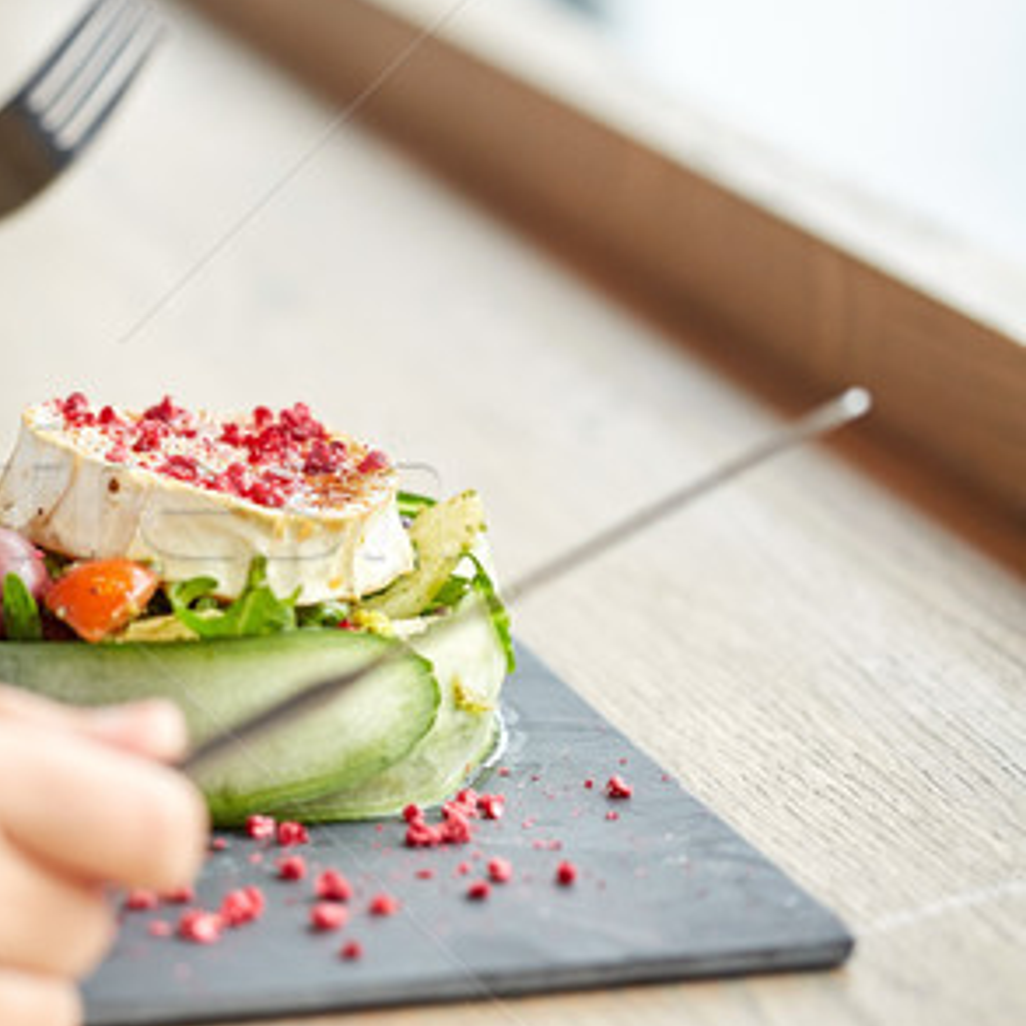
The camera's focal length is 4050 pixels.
distance from camera to the slate serving board at (439, 929)?
Answer: around 636 mm
How far apart, point to point, are the salad at (218, 593) and the slate serving board at (439, 929)?
Answer: around 74 mm
What's the range from the camera to the goat cheese round at (208, 495)?
Answer: around 678 mm
If I drew a straight line from pixel (362, 863) to the goat cheese round at (208, 495), how long would it be?
Answer: around 67 mm
Let me know the depth of pixel (362, 863).
Answer: around 660 mm
Determine whether pixel (1010, 491) is located at a distance greater than 350 mm from the camera. (yes/no)
Answer: yes
Estimate the camera's range to the salad at (218, 593).
Answer: around 678 mm
Find the distance between pixel (1010, 491) and pixel (495, 754).
Answer: around 167 mm
